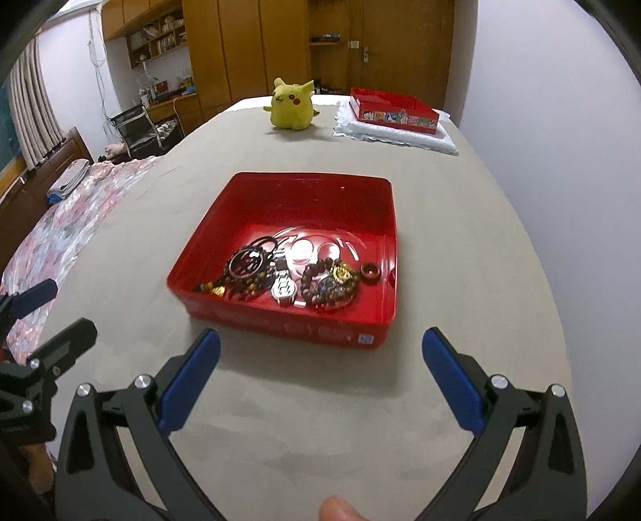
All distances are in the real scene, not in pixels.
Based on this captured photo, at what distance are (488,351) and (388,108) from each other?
0.630m

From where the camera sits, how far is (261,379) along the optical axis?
0.777ft

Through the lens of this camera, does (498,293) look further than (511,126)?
No

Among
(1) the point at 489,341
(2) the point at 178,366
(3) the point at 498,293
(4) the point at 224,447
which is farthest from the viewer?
(3) the point at 498,293

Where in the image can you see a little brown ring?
(369, 271)

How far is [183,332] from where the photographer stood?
26.9 cm

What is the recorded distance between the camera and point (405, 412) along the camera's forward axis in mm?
209

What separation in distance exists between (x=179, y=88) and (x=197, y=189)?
2884mm

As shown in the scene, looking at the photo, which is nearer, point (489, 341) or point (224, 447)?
point (224, 447)

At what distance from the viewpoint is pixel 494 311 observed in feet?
0.901

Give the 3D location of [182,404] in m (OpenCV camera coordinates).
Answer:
(-0.050, 0.050, 0.067)

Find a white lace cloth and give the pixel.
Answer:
(397,138)

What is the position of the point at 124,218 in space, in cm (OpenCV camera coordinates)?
(-45.6, -10.3, 42.6)

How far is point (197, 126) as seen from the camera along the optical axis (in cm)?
201.0

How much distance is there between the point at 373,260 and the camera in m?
0.334

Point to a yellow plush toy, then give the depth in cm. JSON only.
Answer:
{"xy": [293, 105], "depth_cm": 56.0}

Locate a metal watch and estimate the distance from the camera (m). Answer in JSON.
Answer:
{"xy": [283, 287], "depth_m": 0.302}

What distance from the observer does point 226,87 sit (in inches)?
66.29

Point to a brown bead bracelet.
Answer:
(321, 281)

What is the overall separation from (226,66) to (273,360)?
2355 mm

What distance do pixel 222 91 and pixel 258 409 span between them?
244.3 centimetres

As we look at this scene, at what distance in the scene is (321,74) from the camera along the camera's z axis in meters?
1.765
